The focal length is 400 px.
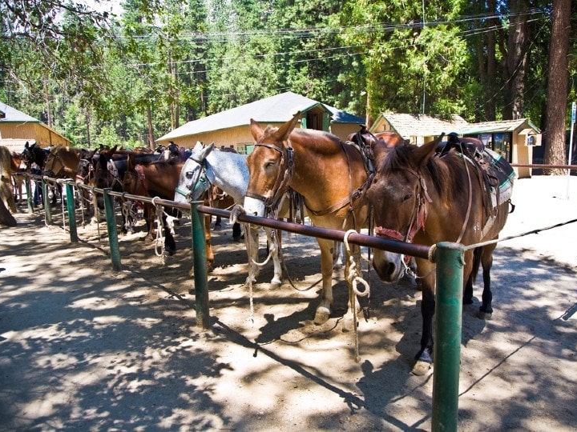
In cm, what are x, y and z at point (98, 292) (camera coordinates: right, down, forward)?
(-250, 100, 531)

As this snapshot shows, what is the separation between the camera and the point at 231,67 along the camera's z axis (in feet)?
148

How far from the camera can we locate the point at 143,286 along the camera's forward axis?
560 cm

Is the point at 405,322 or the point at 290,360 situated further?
the point at 405,322

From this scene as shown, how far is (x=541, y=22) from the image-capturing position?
22664 mm

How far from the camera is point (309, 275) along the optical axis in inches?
241

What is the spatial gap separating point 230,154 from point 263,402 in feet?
13.1

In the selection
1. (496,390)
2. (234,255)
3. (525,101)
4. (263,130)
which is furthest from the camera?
(525,101)

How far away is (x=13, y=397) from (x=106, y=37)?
10.2 metres

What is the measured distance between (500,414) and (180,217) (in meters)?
6.27

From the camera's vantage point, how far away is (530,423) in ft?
8.50

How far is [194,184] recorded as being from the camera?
18.8 ft

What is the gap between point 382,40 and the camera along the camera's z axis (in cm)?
2260

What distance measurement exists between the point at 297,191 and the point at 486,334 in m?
2.32

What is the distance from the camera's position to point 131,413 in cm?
278

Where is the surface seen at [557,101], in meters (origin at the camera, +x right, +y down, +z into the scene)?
(11.10, -4.75, 16.31)

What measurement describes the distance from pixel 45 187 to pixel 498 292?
10.2m

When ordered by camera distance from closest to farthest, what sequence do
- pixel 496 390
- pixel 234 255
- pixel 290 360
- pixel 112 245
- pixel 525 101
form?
pixel 496 390 → pixel 290 360 → pixel 112 245 → pixel 234 255 → pixel 525 101

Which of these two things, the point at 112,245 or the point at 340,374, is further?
the point at 112,245

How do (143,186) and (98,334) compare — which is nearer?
(98,334)

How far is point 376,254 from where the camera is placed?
264 centimetres

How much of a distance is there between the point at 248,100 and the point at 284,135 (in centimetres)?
4131

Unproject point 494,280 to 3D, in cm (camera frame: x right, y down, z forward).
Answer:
(281, 88, 541)
